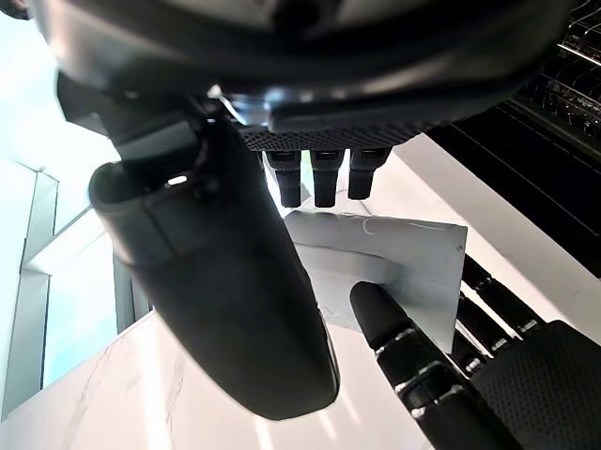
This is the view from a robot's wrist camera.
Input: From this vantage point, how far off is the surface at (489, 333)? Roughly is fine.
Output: The surface at (489, 333) sits about 0.16 m away.
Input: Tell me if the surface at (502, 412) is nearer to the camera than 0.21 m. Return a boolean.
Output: True
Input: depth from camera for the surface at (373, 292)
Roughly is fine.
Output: Approximately 0.13 m.
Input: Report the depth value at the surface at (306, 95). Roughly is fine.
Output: Roughly 0.05 m from the viewpoint.
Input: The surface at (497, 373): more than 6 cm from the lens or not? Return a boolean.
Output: True
